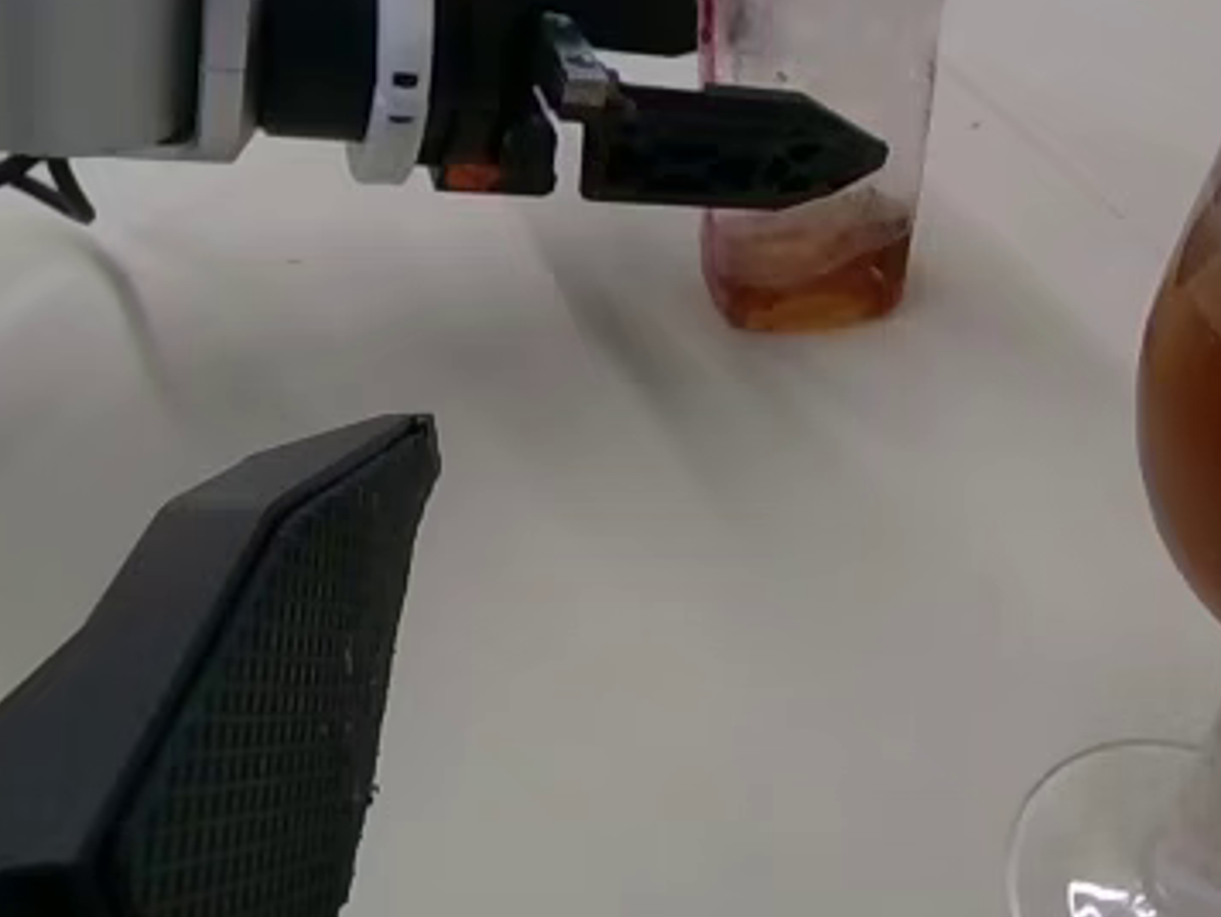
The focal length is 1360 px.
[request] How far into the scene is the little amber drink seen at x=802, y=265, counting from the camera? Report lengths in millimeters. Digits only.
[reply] 353
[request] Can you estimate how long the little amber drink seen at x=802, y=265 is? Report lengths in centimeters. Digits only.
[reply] 5.5
